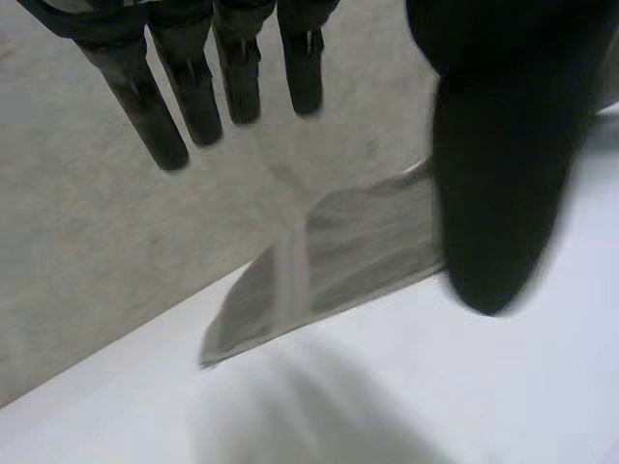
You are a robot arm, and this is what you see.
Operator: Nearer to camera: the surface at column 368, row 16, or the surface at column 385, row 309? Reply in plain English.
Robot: That's the surface at column 385, row 309.
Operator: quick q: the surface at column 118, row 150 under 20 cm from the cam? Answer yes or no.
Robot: No
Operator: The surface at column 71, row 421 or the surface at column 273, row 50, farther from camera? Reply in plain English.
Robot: The surface at column 273, row 50 is the more distant one.
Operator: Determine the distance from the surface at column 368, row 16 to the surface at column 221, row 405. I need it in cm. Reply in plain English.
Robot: Roughly 71.7 cm in a straight line.
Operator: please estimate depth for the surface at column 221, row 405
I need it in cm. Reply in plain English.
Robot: Depth: 26.1 cm.
